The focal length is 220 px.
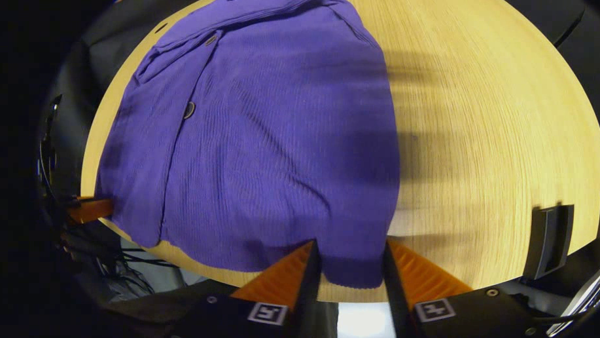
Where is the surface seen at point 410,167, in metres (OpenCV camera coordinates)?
(0.078, -0.001, 0.135)

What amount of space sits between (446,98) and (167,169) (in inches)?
10.44

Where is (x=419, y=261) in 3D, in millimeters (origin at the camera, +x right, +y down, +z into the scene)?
(67, 63, 97)

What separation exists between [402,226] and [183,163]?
19.1 centimetres

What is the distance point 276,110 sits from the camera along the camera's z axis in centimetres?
16.2

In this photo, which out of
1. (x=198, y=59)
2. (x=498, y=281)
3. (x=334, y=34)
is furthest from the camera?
(x=198, y=59)

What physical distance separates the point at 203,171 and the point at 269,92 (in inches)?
3.71

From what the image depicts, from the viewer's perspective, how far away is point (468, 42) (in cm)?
14.1

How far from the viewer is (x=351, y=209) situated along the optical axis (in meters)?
0.133

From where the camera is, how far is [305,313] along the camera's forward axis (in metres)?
0.076

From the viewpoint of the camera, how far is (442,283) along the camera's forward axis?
7.2cm

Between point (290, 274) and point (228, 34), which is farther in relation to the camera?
point (228, 34)

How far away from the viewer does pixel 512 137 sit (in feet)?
0.366

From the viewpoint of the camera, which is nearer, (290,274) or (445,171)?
(290,274)

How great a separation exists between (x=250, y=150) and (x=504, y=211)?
0.693 feet

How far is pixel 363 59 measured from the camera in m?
0.157

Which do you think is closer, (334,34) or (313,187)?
(313,187)

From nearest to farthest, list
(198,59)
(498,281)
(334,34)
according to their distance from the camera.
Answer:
1. (498,281)
2. (334,34)
3. (198,59)

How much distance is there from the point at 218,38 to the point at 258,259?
0.916ft

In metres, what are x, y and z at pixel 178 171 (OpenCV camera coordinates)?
(-0.116, 0.003, 0.174)

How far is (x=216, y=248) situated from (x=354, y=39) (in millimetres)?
249

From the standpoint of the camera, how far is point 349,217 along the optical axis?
133 mm

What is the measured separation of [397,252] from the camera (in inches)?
4.42
